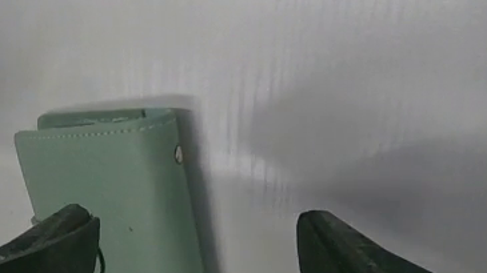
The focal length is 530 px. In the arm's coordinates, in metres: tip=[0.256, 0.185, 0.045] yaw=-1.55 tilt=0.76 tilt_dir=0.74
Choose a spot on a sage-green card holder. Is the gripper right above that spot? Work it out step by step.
Sage-green card holder: pixel (111, 161)
Spot straight below the gripper: (258, 174)
Error right in the picture ≈ -0.050 m
Error up in the picture ≈ 0.001 m
Picture right, in the arm's axes = (cos(yaw), sin(yaw)) = (cos(-1.55), sin(-1.55)) = (0.021, -1.000)
Picture up, in the arm's axes = (-sin(yaw), cos(yaw)) = (1.000, 0.021)
Move = error right · picture right + error up · picture up = -0.050 · (0.021, -1.000) + 0.001 · (1.000, 0.021) = (0.000, 0.050) m
Goal = tip + move = (0.256, 0.185) + (0.000, 0.050) = (0.256, 0.235) m
Length of the move = √(0.000² + 0.050²) = 0.050 m
Lined up (within 0.02 m)? 0.050 ≥ 0.02, so no
